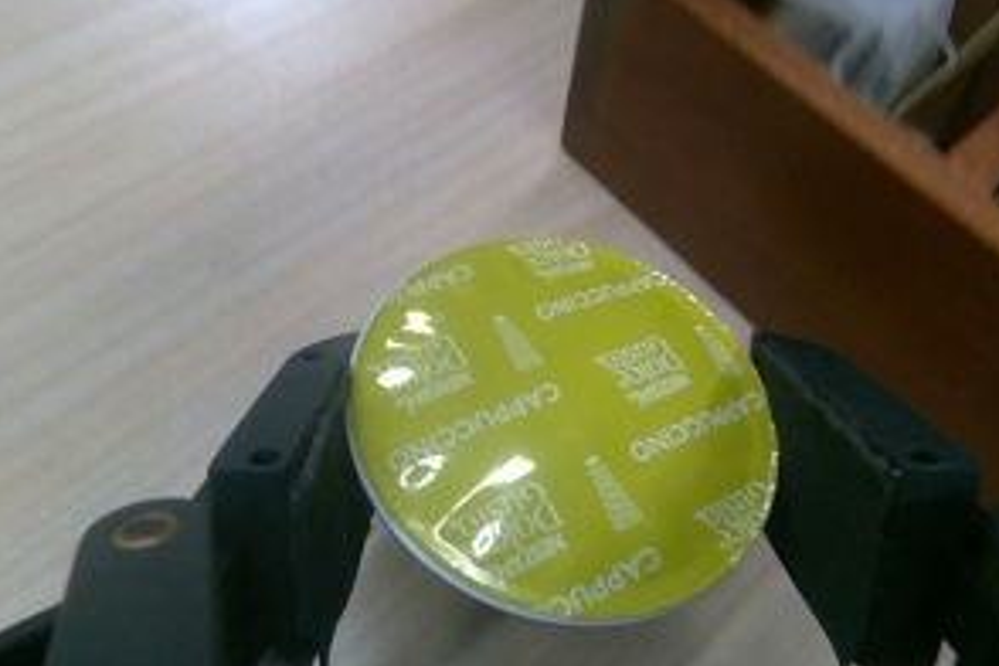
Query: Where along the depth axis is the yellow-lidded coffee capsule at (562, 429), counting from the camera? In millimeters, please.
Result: 77 mm, roughly.
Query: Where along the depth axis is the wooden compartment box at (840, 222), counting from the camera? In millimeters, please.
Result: 115 mm, roughly.
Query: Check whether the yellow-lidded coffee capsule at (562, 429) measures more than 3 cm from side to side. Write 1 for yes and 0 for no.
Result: 1
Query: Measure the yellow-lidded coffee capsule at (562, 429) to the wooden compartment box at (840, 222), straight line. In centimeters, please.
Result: approx 6.7 cm
